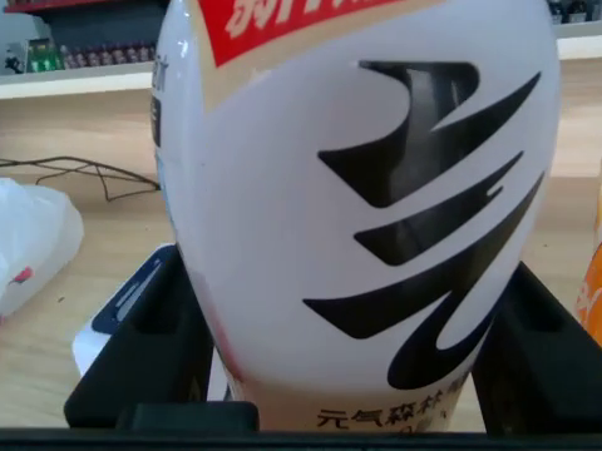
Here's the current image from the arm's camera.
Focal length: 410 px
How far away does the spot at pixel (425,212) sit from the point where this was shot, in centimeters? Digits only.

6.1

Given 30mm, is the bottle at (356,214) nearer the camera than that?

no

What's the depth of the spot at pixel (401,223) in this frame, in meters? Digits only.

0.061

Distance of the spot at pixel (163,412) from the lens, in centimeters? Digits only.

6.2

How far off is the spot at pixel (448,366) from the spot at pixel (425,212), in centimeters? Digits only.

3.5

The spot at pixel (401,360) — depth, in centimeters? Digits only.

7.3

